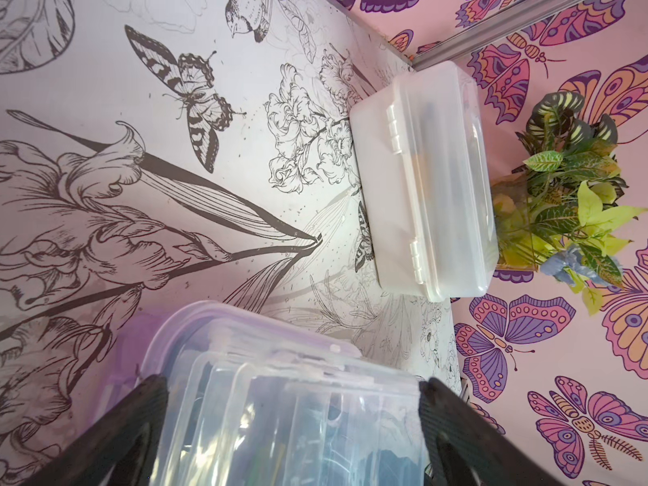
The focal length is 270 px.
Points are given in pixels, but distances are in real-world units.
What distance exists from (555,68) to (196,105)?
64.1 cm

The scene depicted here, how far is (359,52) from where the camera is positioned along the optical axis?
16.12 inches

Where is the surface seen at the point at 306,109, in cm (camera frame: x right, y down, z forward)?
(-2.1, -14.0, 30.1)

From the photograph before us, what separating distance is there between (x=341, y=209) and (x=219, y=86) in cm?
18.6

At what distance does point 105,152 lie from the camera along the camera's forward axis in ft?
0.48

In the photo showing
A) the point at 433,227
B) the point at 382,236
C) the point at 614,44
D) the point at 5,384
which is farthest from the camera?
the point at 614,44

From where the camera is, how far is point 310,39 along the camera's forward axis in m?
0.32

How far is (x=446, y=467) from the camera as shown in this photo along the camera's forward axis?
9.0 cm

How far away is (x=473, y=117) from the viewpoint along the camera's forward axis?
0.35m

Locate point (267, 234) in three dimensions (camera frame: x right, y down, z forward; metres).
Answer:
(-0.053, -0.007, 0.243)

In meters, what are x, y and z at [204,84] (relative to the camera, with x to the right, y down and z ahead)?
(-0.094, -0.117, 0.203)

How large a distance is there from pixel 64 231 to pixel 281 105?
0.682ft

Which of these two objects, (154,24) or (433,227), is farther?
(433,227)

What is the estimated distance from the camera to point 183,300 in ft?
0.59

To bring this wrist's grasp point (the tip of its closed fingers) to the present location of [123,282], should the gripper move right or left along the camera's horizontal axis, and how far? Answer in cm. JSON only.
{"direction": "left", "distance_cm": 11.0}

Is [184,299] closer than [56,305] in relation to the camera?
No

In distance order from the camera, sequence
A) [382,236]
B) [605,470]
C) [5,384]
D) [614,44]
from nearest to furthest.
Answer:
[5,384] < [382,236] < [614,44] < [605,470]

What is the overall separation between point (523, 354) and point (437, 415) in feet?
2.32

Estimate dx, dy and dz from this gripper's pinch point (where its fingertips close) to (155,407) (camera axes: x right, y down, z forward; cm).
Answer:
(-3.9, -0.4, -2.1)

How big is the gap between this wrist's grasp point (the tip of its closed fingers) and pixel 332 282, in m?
0.22

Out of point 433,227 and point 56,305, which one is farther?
point 433,227

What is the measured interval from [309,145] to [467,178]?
18.0 centimetres

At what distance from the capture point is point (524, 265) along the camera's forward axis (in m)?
0.48

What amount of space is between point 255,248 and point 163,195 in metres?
0.08

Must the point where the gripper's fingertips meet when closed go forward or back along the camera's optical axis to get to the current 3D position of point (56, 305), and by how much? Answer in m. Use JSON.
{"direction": "forward", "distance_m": 0.032}

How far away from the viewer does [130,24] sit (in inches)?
6.42

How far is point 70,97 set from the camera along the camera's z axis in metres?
0.14
